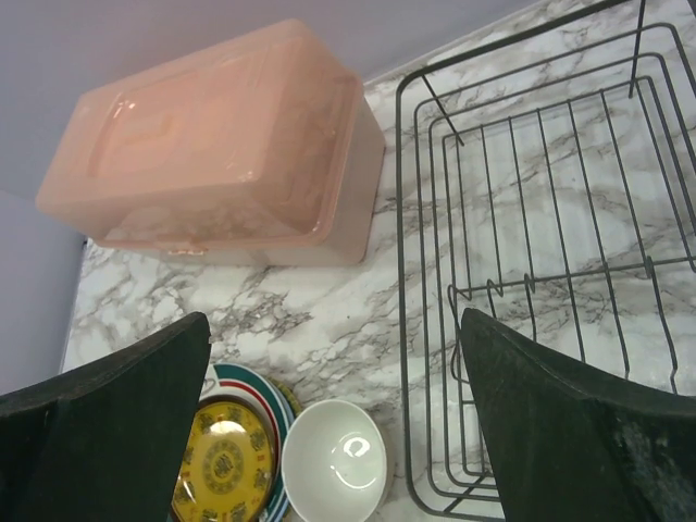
Depth to the spot at (223, 444), please. Answer: about 48.7cm
Relative to the camera, is the spot at (324, 437) nearer than the spot at (387, 59)? Answer yes or no. Answer: yes
Give me the range from the camera to the spot at (623, 175). Answer: about 41.5cm
At what distance from the camera does the spot at (244, 114) appear? Answer: about 39.4cm
How far are the spot at (11, 187) and the spot at (371, 37) from each other? Answer: about 75.5cm
Which one is more distant from the lens: the spot at (11, 187) or the spot at (371, 37)? Answer: the spot at (11, 187)
